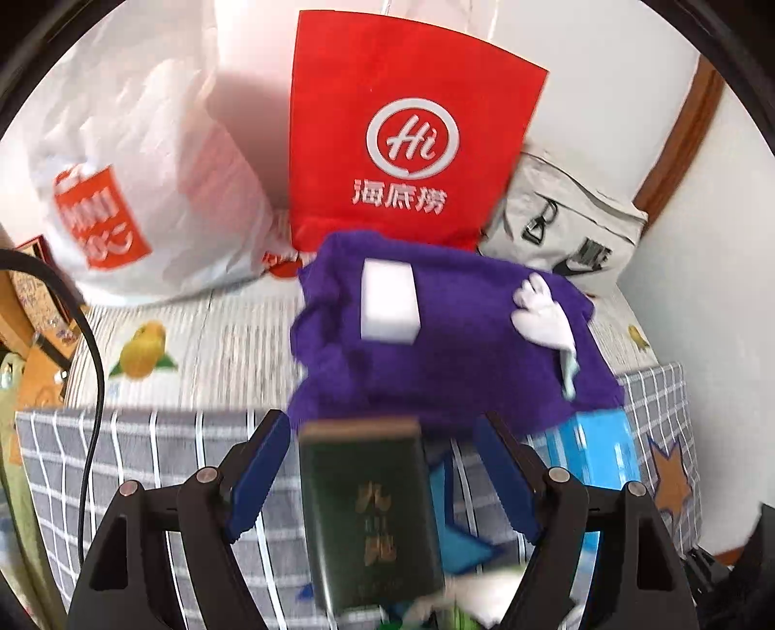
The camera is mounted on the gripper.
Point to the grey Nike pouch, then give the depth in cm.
(x=562, y=228), 32 centimetres
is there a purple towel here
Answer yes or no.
Yes.
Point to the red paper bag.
(x=412, y=141)
